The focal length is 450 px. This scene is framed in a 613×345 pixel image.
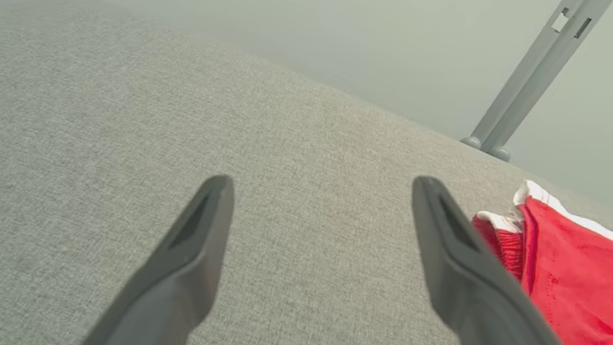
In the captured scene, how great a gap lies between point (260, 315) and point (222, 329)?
2.1 cm

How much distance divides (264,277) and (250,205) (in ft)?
0.17

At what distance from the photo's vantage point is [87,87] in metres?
0.31

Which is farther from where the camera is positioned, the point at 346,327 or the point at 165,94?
the point at 165,94

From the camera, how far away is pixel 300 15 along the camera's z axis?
28.27 inches

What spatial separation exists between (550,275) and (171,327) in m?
0.27

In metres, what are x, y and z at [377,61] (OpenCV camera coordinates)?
(0.119, -0.186, 0.746)

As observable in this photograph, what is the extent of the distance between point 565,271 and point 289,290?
0.573ft

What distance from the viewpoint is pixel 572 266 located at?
0.28 m

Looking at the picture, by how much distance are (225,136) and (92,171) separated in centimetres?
9.5

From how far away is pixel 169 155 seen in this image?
0.939 ft

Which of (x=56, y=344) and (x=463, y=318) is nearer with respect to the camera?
(x=463, y=318)

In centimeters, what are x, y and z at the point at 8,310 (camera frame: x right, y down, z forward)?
(-12.6, 5.8, 18.7)

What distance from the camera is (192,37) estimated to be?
1.423ft

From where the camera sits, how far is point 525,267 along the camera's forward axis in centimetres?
27.9

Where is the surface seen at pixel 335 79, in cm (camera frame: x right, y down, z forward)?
(5.2, -16.0, 77.2)

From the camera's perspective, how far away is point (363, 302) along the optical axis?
0.25 meters

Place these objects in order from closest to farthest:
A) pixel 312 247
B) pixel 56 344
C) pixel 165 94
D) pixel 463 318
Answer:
pixel 463 318 < pixel 56 344 < pixel 312 247 < pixel 165 94

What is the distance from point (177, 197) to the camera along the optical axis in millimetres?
261

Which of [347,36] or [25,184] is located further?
[347,36]

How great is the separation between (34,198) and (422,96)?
65.6 centimetres

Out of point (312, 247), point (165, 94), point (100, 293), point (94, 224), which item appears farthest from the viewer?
point (165, 94)

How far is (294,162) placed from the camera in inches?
12.80
